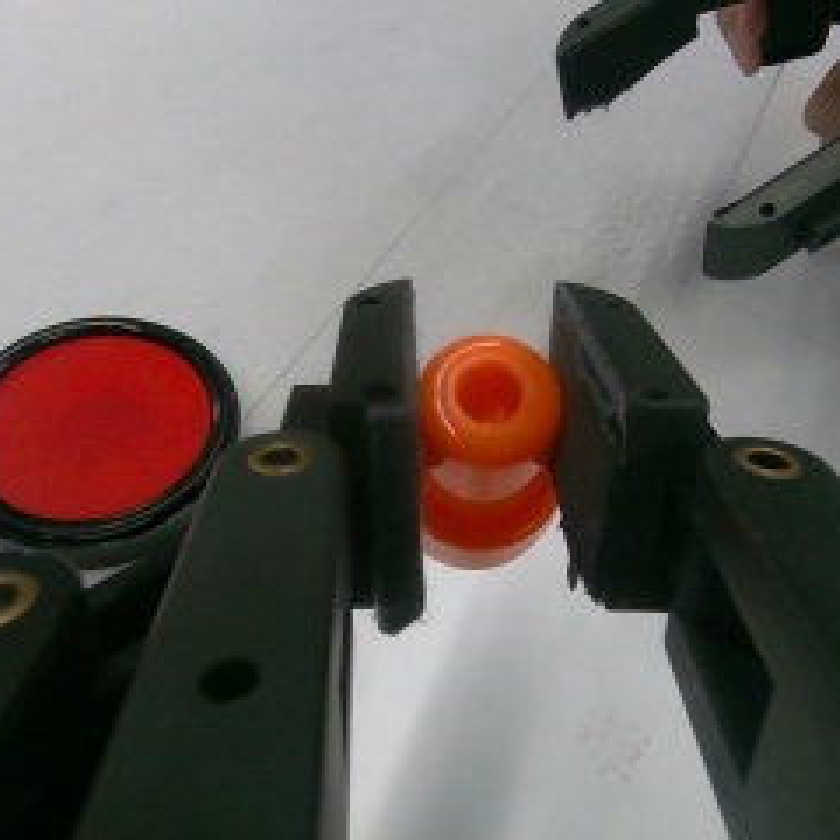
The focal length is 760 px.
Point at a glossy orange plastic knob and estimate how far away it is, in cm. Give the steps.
Location: (488, 383)
Endpoints: (491, 337), (491, 565)
Span in the image = 565 - 337 = 228 px
True span ≈ 3.4 cm
Depth = focal length · true span / span in the image = 760 · 3.4 / 228 = 11.3 cm
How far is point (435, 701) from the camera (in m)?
0.17
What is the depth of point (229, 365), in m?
0.22
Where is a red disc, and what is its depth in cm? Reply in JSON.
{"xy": [92, 428], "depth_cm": 18.4}
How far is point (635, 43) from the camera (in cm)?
18.9
